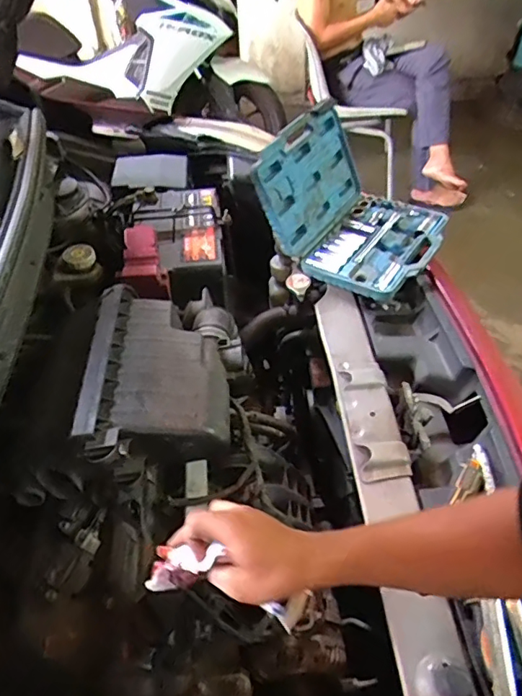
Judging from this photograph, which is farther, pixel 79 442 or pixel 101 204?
pixel 101 204

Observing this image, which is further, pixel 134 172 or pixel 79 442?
pixel 134 172

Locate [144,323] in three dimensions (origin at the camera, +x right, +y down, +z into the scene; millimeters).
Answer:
(-157, -33, 703)

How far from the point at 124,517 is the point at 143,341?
22.2 centimetres

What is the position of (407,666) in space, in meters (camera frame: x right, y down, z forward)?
(0.145, 0.318, 0.519)

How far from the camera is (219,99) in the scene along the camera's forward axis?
2.026 metres

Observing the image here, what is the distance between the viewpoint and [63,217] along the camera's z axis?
1053 millimetres

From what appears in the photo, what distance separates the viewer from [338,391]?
748 millimetres

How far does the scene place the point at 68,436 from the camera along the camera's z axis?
0.580 m

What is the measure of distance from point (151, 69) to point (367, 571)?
2.034 m

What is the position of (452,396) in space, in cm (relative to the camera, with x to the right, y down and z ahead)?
(28.2, 7.2, 76.7)

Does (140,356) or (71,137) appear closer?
(140,356)

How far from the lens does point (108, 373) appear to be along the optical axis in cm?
63.7

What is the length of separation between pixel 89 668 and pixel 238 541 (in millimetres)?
245

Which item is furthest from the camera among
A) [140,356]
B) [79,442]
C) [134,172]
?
[134,172]

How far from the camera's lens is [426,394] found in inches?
29.37

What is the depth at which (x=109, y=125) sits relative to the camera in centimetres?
109.4

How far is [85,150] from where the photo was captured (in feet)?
3.535

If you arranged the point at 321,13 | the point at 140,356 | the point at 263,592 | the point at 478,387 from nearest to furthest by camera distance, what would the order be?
the point at 263,592
the point at 140,356
the point at 478,387
the point at 321,13

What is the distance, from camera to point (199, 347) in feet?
2.270

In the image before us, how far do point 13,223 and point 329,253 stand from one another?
1.657ft

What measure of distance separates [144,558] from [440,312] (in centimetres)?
57.4

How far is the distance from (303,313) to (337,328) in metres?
0.120
